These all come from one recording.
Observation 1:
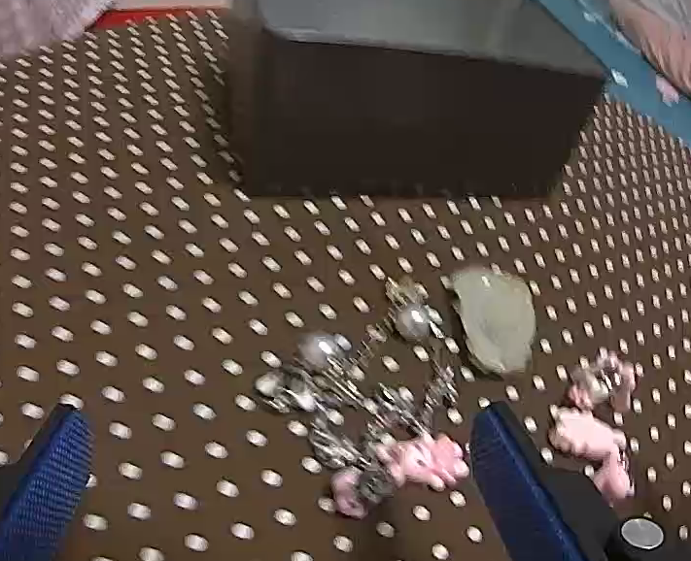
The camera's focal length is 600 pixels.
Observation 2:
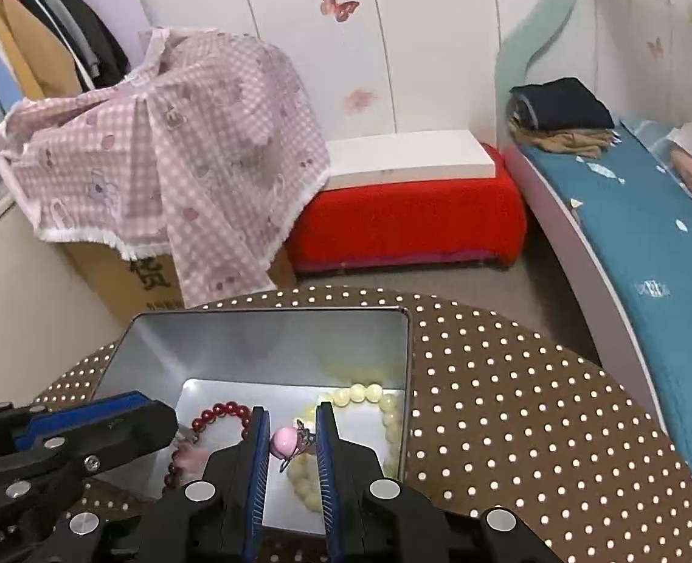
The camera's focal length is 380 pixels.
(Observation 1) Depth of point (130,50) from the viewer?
11 inches
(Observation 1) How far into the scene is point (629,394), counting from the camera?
7 inches
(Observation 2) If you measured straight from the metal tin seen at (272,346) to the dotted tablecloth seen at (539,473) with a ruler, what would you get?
6 inches
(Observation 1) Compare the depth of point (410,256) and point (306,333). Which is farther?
point (410,256)
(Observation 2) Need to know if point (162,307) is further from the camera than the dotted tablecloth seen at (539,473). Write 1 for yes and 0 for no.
1
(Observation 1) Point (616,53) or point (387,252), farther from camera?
point (616,53)
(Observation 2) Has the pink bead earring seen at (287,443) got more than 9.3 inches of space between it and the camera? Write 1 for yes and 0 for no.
0
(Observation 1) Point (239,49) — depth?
9 inches
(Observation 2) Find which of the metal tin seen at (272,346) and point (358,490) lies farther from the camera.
the metal tin seen at (272,346)
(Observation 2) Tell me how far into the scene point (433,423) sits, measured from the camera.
7 inches
